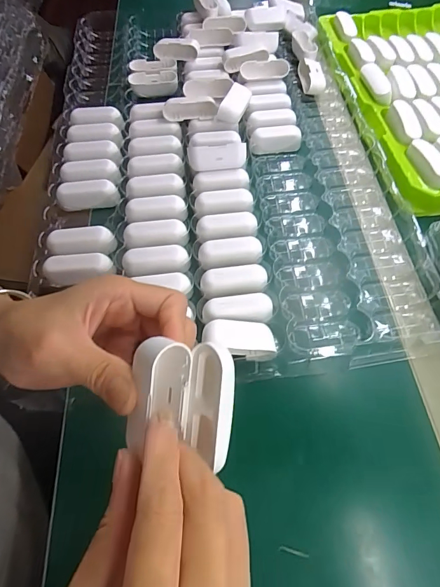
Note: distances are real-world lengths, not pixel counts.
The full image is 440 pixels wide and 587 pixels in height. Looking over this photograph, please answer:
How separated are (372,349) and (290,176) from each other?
215 mm

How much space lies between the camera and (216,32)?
471mm

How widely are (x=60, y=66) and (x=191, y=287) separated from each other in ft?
4.555

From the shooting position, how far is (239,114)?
1.355 feet

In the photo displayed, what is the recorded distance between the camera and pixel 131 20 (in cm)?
51.7

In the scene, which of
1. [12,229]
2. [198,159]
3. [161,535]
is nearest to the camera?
[161,535]

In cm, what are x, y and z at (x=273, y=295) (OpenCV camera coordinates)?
(5.1, -0.2, 33.5)

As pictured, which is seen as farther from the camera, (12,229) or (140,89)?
(12,229)

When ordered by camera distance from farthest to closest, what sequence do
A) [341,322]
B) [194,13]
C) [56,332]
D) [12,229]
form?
[12,229] → [194,13] → [341,322] → [56,332]

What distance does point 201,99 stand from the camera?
411 millimetres

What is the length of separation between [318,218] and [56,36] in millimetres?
1472

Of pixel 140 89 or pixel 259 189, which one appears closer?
pixel 259 189

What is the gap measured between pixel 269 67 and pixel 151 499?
0.485 meters

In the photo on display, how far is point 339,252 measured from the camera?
37.1cm

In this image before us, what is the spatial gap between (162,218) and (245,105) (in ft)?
0.608

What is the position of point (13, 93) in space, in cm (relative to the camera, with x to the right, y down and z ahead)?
(-52.6, -51.6, 87.3)

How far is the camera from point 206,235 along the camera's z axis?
36.4 centimetres

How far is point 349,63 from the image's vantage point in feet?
1.539

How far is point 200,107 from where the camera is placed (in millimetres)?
414

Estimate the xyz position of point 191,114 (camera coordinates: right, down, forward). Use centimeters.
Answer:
(-3.5, -22.4, 41.9)

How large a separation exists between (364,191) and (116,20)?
493 mm

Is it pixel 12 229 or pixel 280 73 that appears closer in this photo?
pixel 280 73

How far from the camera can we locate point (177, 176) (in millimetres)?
391
